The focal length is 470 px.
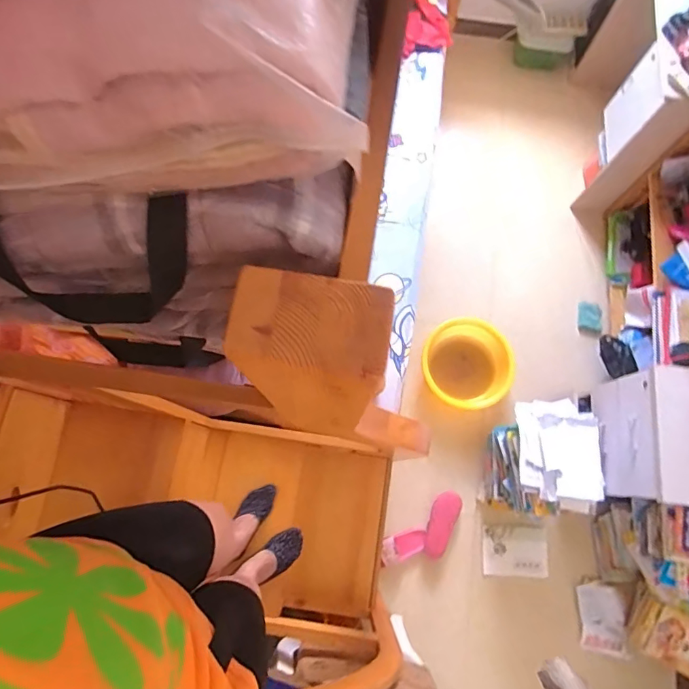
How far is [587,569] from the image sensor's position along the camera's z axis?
5.901ft

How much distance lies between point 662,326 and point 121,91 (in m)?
1.946

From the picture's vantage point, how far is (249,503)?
125.6 centimetres

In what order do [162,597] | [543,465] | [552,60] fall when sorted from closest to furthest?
[162,597], [543,465], [552,60]

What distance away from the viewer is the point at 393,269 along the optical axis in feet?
5.471

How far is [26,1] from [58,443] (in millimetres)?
1040

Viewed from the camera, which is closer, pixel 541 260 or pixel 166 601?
pixel 166 601

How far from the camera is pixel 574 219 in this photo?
93.88 inches

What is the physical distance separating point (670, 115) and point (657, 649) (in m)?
1.877

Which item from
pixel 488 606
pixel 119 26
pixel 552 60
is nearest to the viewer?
pixel 119 26

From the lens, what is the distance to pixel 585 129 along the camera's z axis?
7.953 feet

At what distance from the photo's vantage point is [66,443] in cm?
110.0

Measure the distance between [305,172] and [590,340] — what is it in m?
2.061

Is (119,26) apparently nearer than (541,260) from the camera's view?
Yes

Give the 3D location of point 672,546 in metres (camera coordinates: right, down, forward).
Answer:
(1.048, 0.646, 1.492)

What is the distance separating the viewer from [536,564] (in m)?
1.795

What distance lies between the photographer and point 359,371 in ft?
1.050

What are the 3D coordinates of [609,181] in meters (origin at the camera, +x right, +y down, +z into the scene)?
(1.141, -0.704, 2.012)

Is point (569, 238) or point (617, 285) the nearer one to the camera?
point (617, 285)

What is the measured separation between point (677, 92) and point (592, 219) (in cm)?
67.5

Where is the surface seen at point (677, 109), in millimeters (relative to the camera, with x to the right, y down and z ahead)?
(1154, -815, 1617)

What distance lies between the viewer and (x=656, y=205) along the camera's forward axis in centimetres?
189.0

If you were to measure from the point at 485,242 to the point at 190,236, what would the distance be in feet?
7.965
